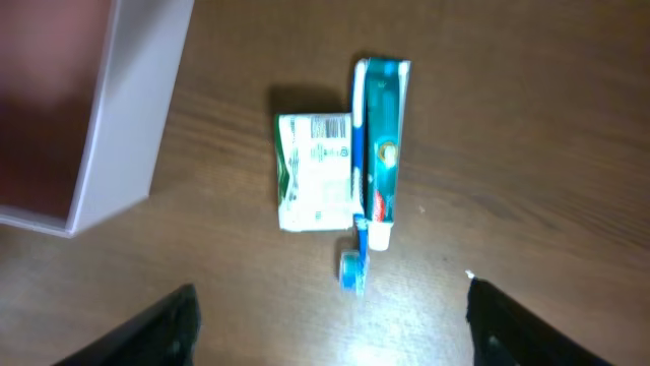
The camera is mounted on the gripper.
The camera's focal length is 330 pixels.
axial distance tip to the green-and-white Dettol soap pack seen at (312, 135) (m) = 0.153
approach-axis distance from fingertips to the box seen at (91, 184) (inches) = 3.4
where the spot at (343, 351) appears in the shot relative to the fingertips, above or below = below
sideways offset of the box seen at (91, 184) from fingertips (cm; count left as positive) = 12.4
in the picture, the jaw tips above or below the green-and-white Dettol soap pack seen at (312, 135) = below
